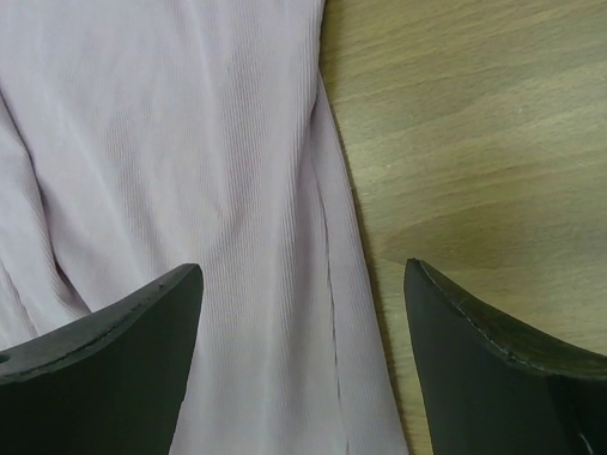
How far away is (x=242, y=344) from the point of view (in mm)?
269

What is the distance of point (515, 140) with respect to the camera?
19.9cm

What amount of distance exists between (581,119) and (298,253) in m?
0.143

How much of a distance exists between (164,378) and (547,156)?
0.564 ft

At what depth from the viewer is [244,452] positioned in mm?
279

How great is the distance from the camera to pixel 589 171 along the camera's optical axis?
0.190 m

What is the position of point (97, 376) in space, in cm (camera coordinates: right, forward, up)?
(-3.5, 8.2, -2.5)

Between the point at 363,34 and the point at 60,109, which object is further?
the point at 60,109

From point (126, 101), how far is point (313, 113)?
0.119 metres

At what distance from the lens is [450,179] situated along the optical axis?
212mm

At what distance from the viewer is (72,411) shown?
0.075 m

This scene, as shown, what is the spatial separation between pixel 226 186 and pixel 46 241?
5.72 inches

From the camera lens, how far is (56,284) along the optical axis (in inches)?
12.60

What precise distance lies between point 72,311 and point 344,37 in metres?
0.245

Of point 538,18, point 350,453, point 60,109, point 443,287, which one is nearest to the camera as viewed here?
point 443,287

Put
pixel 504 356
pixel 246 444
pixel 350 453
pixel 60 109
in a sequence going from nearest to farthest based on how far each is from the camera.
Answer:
pixel 504 356 < pixel 350 453 < pixel 246 444 < pixel 60 109

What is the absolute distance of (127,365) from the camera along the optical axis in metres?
0.094

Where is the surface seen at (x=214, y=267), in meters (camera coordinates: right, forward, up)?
(-0.050, 0.269, -0.022)

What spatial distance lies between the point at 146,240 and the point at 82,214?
53 mm

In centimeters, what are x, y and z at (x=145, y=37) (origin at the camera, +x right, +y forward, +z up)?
(-9.0, 26.7, 10.8)

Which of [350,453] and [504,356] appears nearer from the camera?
[504,356]

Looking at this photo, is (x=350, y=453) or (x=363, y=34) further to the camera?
(x=350, y=453)

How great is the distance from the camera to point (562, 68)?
0.619 ft
